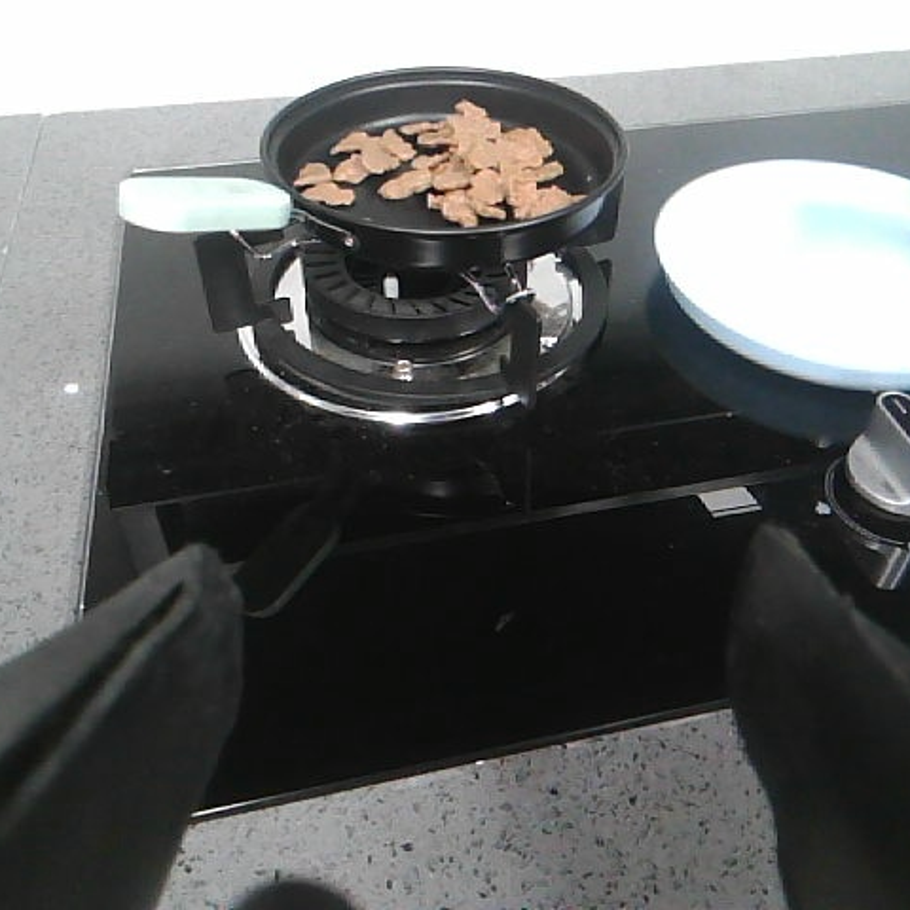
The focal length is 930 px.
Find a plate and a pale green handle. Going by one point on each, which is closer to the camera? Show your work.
Plate: pixel (806, 264), depth: about 50.4 cm
Pale green handle: pixel (158, 203), depth: about 31.3 cm
Comparison: 31.3 < 50.4
Answer: pale green handle
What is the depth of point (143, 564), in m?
0.35
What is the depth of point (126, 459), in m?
0.39
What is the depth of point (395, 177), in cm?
44.1
